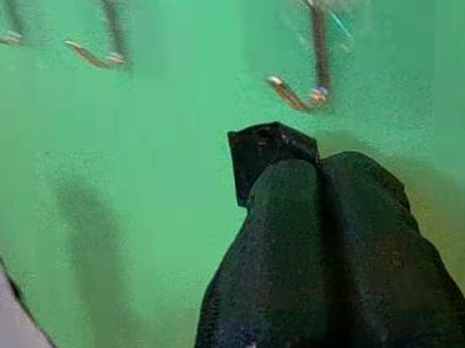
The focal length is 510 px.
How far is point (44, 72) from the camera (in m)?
0.220
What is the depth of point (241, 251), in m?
0.069
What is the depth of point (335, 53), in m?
0.108
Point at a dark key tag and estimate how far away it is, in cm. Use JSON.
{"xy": [265, 152], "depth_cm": 10.8}
